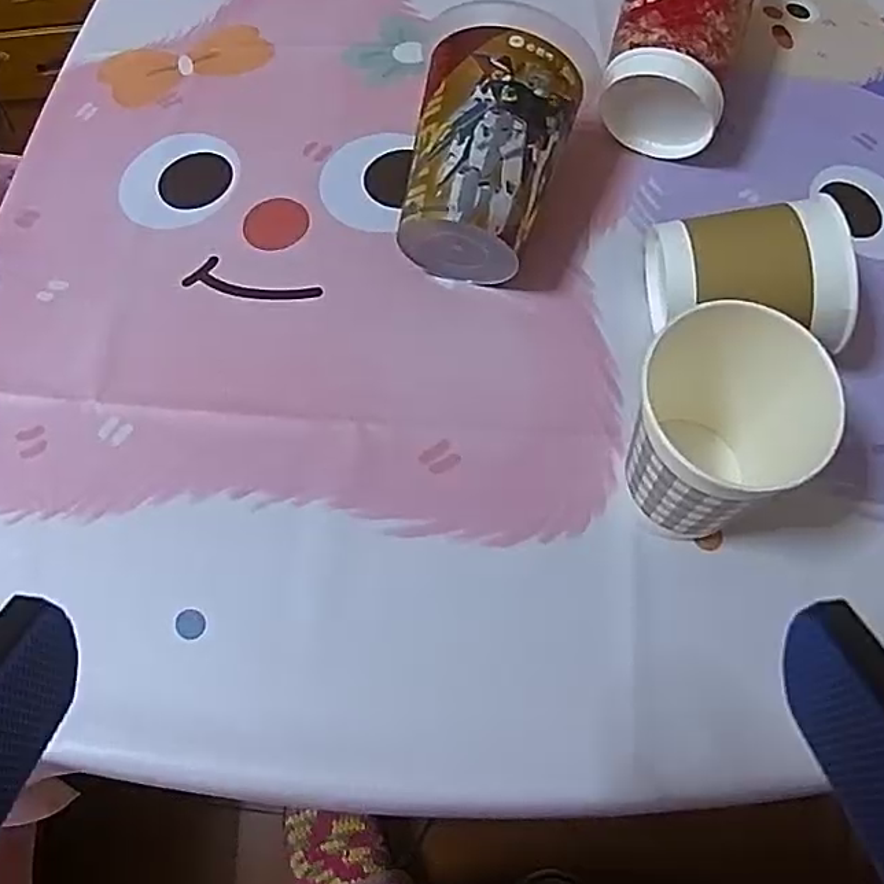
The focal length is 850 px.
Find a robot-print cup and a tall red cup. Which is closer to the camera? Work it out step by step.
Robot-print cup: at (493, 153), depth ≈ 36.2 cm
Tall red cup: at (678, 22), depth ≈ 40.7 cm
Compare the depths: 36.2 < 40.7
Closer: robot-print cup
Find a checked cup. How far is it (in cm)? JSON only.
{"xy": [733, 427], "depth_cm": 33.3}
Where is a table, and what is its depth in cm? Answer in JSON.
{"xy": [321, 578], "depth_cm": 33.0}
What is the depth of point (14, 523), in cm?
33.9
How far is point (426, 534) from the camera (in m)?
0.339
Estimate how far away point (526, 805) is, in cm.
28.4
